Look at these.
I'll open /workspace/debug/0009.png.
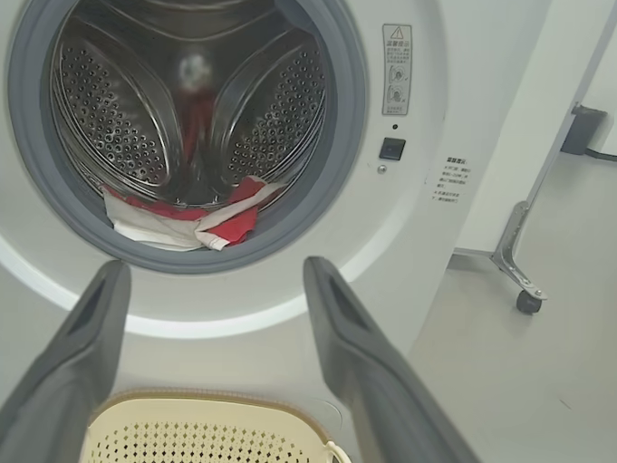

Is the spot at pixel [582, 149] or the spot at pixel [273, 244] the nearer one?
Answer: The spot at pixel [273, 244].
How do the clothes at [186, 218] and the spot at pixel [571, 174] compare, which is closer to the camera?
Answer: The clothes at [186, 218].
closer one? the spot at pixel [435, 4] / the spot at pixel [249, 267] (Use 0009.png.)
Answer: The spot at pixel [435, 4].
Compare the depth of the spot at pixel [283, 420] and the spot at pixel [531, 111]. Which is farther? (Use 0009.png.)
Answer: The spot at pixel [531, 111].
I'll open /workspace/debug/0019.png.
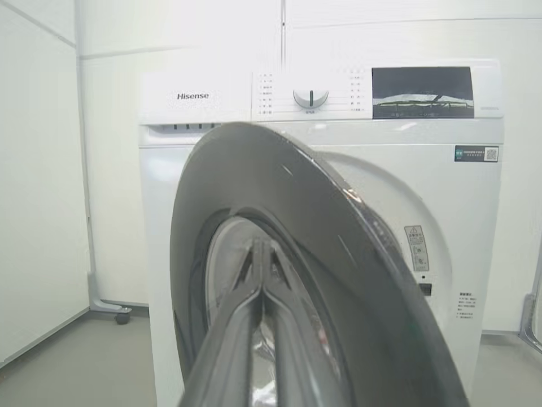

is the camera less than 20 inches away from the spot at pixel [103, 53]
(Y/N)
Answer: N.
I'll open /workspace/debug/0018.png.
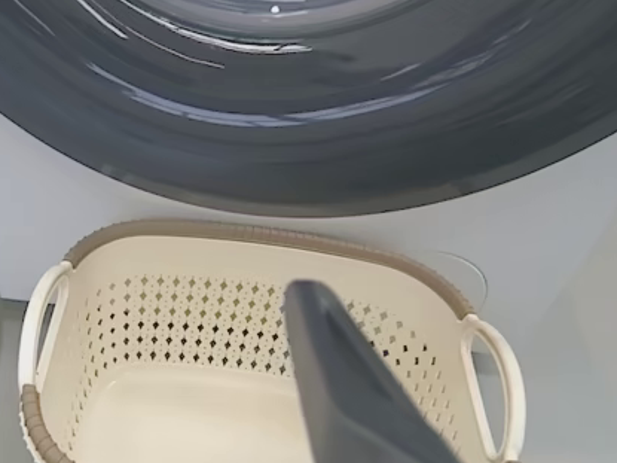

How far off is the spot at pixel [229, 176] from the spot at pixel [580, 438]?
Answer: ~16.6 inches.
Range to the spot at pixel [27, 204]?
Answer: ~20.3 inches.
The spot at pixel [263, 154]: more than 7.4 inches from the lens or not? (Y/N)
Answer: Y.
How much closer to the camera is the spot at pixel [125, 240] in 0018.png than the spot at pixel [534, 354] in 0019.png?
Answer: 20.1 inches.
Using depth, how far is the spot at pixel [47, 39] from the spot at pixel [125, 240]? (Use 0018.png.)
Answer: ~6.7 inches.
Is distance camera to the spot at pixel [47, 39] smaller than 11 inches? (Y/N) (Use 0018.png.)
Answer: N.
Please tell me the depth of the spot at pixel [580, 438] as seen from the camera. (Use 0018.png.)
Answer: ~26.6 inches.
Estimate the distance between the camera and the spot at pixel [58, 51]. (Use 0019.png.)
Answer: ~38.3 inches.
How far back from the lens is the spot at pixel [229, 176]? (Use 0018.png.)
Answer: ~16.6 inches.
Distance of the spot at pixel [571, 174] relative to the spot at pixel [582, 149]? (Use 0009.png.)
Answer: ~20.3 inches.
